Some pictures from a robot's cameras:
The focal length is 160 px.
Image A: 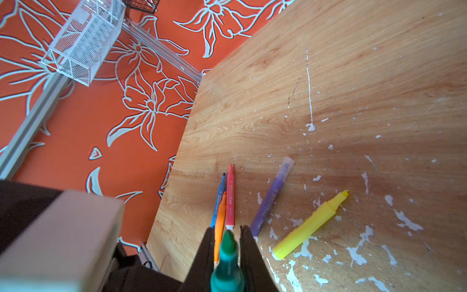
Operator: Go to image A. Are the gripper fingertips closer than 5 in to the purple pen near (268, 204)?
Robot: nope
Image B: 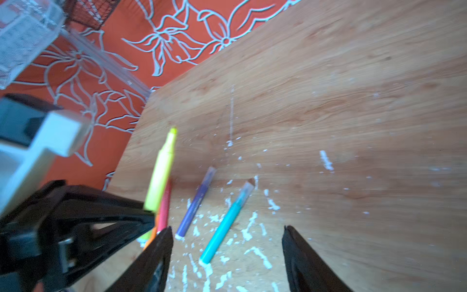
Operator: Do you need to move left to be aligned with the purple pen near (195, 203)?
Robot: yep
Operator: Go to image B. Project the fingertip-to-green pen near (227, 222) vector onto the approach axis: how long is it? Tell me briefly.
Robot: The green pen near (227, 222): 4.2 in.
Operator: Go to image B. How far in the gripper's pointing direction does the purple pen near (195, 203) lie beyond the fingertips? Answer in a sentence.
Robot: I'd say 6.4 in.
